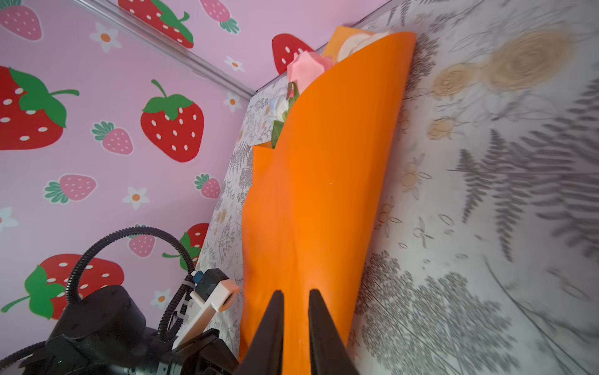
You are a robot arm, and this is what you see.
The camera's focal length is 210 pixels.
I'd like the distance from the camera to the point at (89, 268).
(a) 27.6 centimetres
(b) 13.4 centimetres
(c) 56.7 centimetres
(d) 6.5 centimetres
c
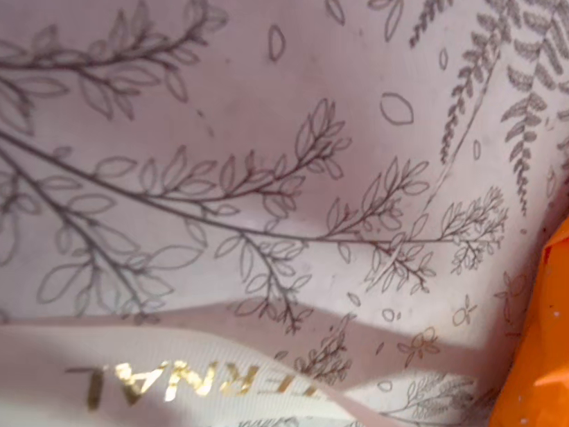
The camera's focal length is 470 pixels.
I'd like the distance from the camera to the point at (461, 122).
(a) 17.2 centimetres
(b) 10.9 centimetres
b
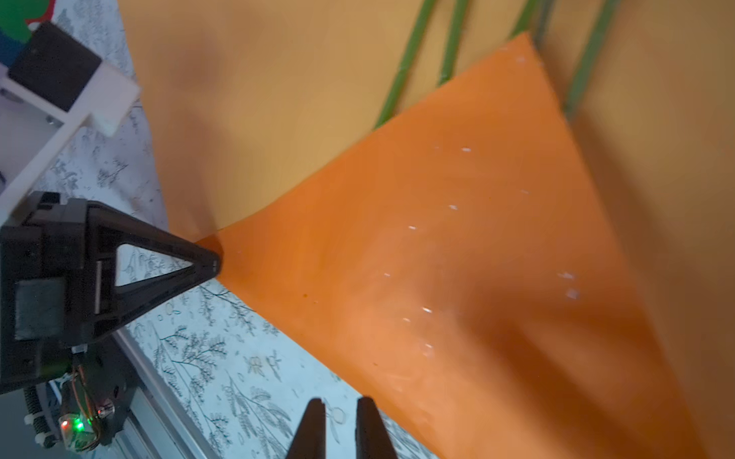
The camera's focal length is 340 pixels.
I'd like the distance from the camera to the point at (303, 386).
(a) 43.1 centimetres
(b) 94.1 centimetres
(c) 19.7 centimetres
c
